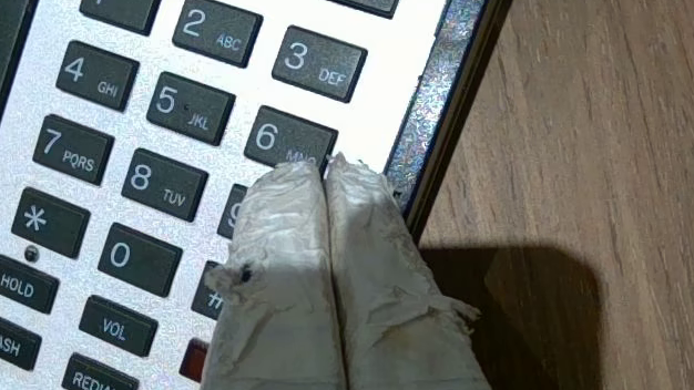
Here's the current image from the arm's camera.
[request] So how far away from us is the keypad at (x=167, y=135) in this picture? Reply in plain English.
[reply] Looking through the camera, the keypad at (x=167, y=135) is about 12.6 centimetres away.
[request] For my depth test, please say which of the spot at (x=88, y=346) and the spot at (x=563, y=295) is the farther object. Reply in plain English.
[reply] Of the spot at (x=88, y=346) and the spot at (x=563, y=295), the one sitting further away is the spot at (x=563, y=295).
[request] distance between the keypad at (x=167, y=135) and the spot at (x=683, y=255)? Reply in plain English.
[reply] Between the keypad at (x=167, y=135) and the spot at (x=683, y=255), the distance is 11.0 centimetres.
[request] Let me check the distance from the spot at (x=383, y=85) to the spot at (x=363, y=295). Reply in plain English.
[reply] A string stretched from the spot at (x=383, y=85) to the spot at (x=363, y=295) would measure 4.7 centimetres.
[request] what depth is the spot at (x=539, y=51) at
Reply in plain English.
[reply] From the viewpoint of this photo, the spot at (x=539, y=51) is 16.6 centimetres away.
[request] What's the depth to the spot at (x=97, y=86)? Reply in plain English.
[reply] The scene depth at the spot at (x=97, y=86) is 12.6 centimetres.
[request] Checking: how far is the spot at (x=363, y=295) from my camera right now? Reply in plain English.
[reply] Looking through the camera, the spot at (x=363, y=295) is about 8.7 centimetres away.
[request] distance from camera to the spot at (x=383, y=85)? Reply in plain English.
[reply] The camera sees the spot at (x=383, y=85) at a depth of 12.2 centimetres.
